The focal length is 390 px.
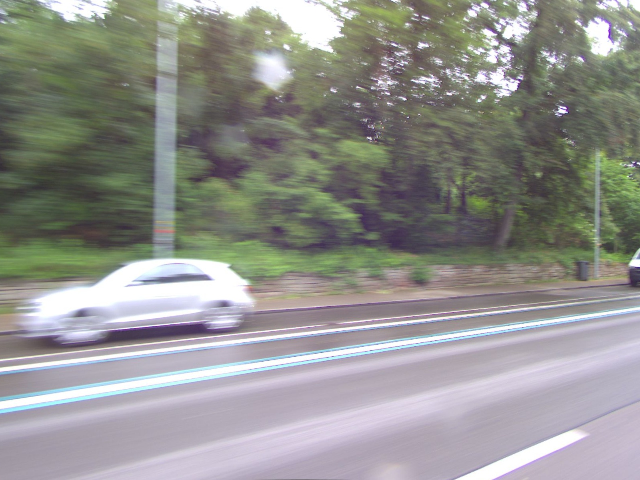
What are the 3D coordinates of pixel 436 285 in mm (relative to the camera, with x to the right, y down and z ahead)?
(4765, 1812, 16358)

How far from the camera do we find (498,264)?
18925 mm

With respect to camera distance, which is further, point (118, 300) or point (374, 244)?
point (374, 244)

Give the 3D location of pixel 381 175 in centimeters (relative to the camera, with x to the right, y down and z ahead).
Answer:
(287, -290, 1856)

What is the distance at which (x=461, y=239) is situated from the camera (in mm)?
21692

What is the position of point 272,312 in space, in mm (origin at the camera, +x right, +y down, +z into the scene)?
(-1237, 1789, 10085)

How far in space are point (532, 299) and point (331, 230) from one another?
7867mm

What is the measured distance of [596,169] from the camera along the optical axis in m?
27.7

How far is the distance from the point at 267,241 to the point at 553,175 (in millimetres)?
18881

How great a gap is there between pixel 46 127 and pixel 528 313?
40.6ft

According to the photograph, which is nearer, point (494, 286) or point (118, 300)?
point (118, 300)

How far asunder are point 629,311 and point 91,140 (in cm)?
1550

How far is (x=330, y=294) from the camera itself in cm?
1302

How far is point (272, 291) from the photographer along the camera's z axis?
12.5m

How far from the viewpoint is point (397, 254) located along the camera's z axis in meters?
16.5

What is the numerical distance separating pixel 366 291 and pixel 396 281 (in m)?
1.87

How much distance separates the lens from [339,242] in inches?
671

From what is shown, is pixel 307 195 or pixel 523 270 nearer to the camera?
pixel 307 195

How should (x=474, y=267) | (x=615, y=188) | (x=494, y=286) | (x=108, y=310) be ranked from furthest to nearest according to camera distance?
(x=615, y=188), (x=474, y=267), (x=494, y=286), (x=108, y=310)

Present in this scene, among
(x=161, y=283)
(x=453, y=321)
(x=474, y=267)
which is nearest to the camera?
(x=161, y=283)

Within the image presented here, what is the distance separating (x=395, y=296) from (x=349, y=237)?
5032 mm

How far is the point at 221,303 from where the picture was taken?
7.73m

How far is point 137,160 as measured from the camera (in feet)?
37.7
